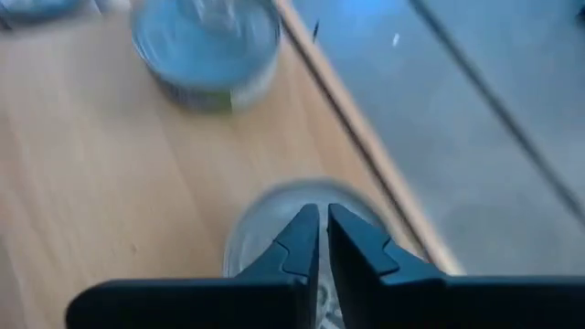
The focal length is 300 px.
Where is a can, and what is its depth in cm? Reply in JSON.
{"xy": [206, 40], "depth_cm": 17.3}
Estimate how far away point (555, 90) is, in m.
1.540
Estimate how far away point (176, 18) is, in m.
0.175
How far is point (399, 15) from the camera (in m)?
1.498
